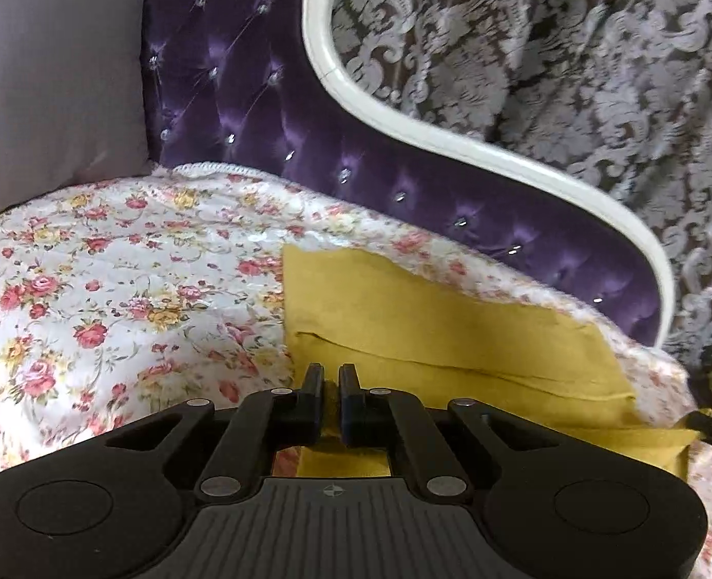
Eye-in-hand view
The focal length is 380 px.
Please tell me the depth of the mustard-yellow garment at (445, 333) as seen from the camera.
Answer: 0.368 m.
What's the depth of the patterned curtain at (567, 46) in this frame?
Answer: 0.443 m.
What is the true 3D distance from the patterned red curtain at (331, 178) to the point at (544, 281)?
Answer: No patterned red curtain in this image.
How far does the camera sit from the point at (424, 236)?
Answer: 0.528 m.
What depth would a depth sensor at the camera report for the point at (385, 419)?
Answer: 0.098 m.
